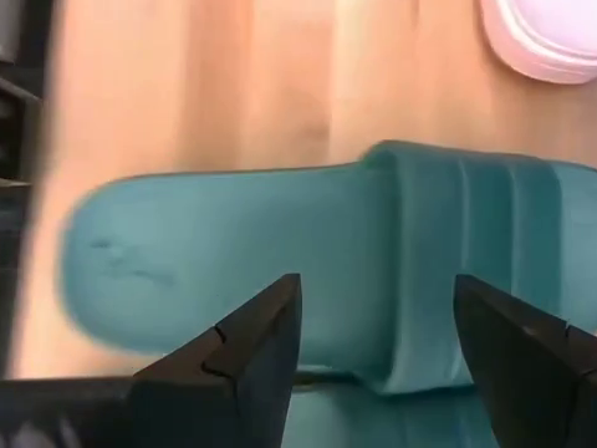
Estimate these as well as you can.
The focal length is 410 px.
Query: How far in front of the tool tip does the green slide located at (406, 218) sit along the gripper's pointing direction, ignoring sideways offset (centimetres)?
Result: 4.0 centimetres
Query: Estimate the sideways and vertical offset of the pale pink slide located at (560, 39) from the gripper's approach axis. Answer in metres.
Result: 0.087 metres to the right, 0.069 metres up
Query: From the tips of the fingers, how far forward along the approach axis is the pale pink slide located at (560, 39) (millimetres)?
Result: 109 millimetres
